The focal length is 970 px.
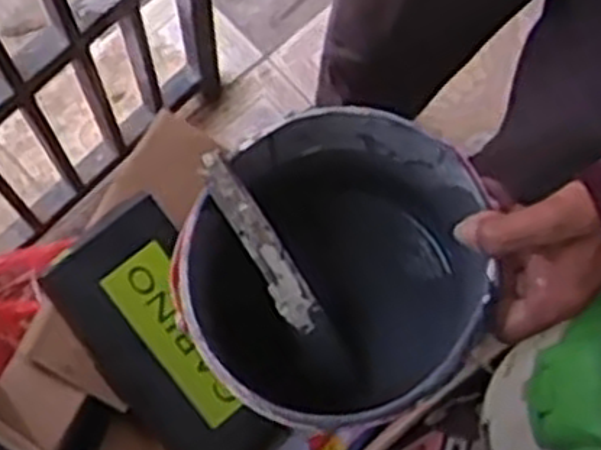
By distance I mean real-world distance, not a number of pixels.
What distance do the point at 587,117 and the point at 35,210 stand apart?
88.9cm

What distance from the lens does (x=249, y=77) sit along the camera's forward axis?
4.998 ft

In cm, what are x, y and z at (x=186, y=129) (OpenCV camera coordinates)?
(-13.2, -11.0, 111.6)

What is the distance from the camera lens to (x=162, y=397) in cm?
102.3

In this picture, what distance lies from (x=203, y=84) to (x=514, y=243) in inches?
36.63

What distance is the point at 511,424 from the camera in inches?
37.23

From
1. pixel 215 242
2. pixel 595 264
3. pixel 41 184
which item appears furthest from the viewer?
pixel 41 184

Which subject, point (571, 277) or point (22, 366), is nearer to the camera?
point (571, 277)

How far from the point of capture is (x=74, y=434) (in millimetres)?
1088

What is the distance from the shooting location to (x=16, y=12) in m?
1.79

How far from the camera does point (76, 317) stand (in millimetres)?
1010

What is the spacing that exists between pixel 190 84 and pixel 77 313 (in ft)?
1.73

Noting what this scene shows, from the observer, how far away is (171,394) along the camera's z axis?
102.4cm

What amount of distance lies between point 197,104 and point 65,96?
0.685ft

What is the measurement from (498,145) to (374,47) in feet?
0.48

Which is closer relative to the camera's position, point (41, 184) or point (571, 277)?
point (571, 277)

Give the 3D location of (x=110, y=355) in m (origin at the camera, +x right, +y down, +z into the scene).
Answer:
(-0.204, 0.140, 1.026)

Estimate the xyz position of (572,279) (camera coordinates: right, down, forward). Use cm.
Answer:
(14.4, 2.9, 52.1)

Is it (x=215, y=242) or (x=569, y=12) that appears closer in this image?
(x=215, y=242)

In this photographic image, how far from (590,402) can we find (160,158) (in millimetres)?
530

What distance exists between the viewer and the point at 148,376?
40.20 inches

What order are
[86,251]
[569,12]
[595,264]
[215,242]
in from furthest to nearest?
[86,251] → [569,12] → [215,242] → [595,264]

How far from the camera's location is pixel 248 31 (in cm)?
156.8
